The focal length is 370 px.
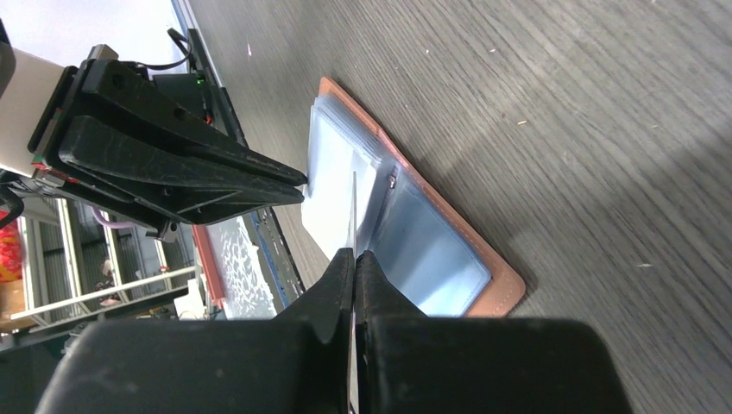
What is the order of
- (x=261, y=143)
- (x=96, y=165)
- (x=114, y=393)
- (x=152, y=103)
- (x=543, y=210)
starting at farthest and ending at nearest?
(x=261, y=143) → (x=152, y=103) → (x=96, y=165) → (x=543, y=210) → (x=114, y=393)

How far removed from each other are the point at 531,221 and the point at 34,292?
4.121m

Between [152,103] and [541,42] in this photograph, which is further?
[152,103]

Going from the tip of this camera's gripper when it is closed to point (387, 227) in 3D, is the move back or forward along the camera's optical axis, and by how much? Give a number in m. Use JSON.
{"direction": "forward", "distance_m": 0.043}

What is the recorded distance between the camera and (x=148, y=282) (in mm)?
3597

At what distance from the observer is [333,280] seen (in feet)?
0.348

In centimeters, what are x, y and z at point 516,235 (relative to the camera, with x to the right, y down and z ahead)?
(5.5, 0.8, 13.2)

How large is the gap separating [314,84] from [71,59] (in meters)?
0.687

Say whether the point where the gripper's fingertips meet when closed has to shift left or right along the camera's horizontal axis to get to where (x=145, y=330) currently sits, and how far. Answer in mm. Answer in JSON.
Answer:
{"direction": "left", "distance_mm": 16}

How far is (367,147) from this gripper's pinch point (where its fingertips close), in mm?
58

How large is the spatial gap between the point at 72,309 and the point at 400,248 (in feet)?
13.623

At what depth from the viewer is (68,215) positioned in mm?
3677

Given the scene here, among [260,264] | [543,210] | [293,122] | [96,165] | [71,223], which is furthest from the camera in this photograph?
[71,223]

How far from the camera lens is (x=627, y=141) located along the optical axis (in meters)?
0.096

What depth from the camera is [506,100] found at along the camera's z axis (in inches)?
4.89

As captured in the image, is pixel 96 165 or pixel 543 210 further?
pixel 96 165

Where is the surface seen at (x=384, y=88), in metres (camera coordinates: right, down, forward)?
(0.011, -0.059, 0.179)

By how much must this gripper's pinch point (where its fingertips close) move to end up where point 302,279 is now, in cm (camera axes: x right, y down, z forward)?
(-5.2, 4.6, 19.9)

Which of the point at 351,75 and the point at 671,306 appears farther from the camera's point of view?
the point at 351,75

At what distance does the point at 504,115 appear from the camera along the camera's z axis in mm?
126

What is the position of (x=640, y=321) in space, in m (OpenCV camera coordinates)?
(0.078, 0.031, 0.103)

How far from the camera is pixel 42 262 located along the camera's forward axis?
10.883ft

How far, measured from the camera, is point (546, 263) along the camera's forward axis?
12.4 centimetres

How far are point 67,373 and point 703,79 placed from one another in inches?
4.70

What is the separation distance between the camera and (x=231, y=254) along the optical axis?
0.614 meters

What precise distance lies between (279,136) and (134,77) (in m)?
0.134

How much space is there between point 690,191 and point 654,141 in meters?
0.014
